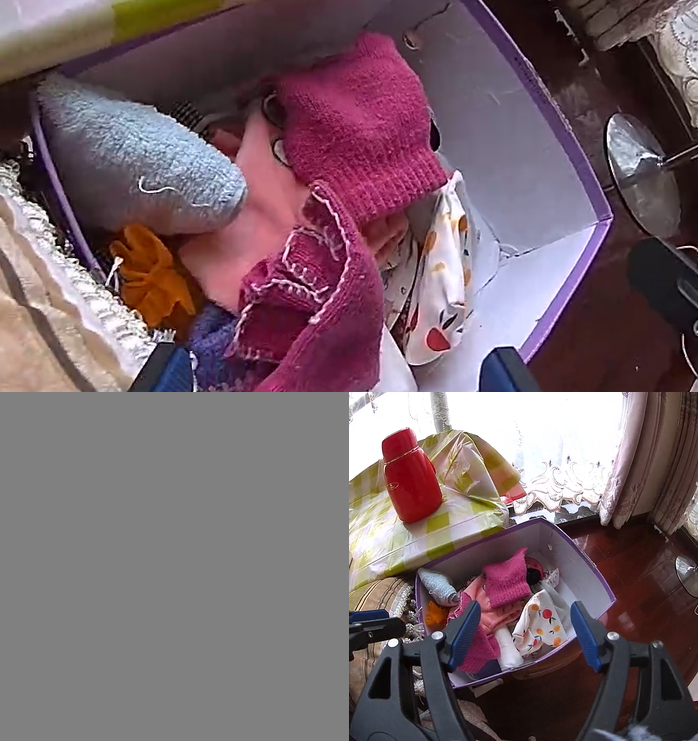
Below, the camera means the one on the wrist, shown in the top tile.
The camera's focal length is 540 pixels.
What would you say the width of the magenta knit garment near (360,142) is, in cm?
9.2 cm.
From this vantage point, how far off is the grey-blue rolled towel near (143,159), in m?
0.213 m.
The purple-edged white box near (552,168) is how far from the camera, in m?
0.388 m.
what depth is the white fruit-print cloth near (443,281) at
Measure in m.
0.285 m.
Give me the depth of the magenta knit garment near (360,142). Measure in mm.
296 mm.
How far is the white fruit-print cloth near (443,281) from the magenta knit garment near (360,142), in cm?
8.9 cm.
